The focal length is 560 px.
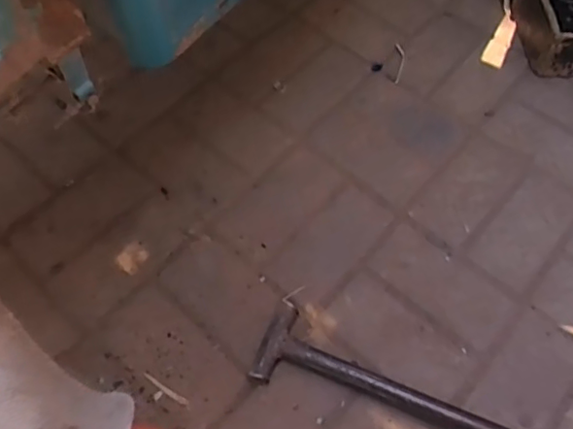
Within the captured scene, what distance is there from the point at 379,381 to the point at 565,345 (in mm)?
241

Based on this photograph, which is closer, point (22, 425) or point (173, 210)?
point (22, 425)

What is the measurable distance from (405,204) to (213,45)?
0.429m

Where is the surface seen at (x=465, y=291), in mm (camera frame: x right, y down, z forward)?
(237, 101, 732)

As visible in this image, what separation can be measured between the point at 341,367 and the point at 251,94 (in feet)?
1.483

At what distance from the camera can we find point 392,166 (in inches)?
32.14

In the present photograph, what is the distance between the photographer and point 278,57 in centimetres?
92.5

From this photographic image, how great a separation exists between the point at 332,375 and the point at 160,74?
54.7 centimetres

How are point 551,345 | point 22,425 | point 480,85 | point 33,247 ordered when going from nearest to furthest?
point 22,425
point 551,345
point 33,247
point 480,85

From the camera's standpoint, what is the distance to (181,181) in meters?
0.826

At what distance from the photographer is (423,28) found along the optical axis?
36.44 inches

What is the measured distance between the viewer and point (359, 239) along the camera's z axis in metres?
0.773

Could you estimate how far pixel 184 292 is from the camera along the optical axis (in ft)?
2.460

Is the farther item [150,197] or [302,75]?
[302,75]

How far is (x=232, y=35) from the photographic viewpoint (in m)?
0.948

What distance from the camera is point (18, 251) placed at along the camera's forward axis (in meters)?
0.782

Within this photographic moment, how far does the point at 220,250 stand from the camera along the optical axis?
778mm

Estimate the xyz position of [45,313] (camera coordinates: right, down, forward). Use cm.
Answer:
(-31.0, 12.5, 75.4)

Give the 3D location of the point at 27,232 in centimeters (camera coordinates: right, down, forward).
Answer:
(-35.4, 2.2, 79.4)

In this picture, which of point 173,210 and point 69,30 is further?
point 173,210

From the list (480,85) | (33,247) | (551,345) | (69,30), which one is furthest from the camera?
(480,85)

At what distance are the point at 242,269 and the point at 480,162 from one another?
378 mm

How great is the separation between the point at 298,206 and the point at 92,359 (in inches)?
12.87
